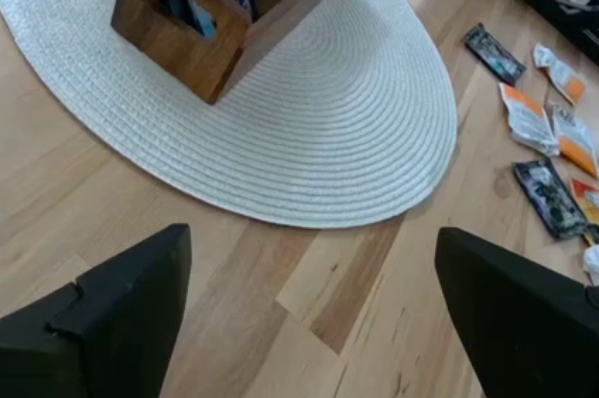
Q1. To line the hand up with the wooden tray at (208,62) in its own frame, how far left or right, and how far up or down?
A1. Left: 5.3 centimetres, up: 2.4 centimetres

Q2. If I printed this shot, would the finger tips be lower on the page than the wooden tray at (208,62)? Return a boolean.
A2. True

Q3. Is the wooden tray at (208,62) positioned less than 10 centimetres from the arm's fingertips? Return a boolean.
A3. False

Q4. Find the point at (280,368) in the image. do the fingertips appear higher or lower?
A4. Higher

